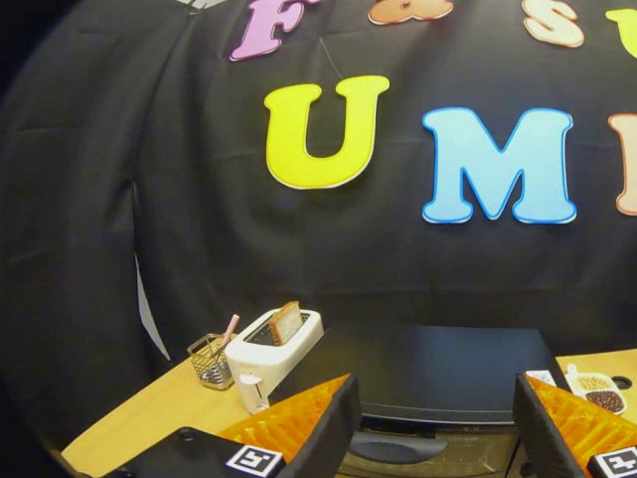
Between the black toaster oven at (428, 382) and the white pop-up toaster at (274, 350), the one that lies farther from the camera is the white pop-up toaster.
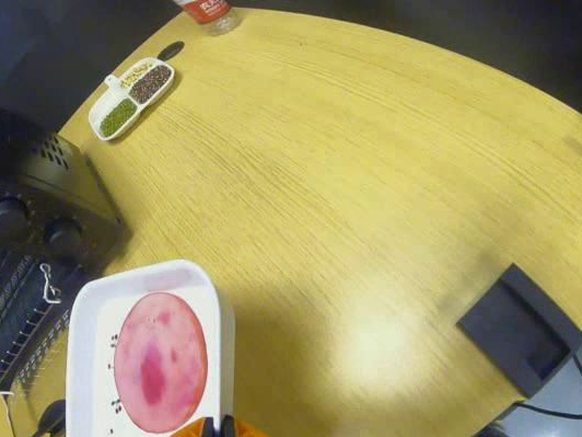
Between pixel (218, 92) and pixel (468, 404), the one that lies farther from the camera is pixel (218, 92).
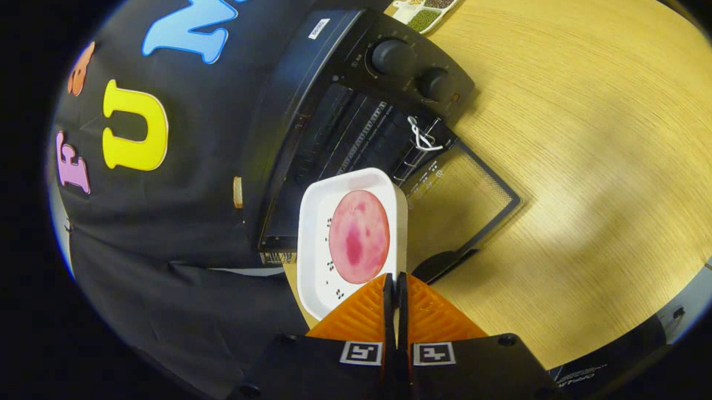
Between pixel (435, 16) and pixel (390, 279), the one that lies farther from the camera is pixel (435, 16).
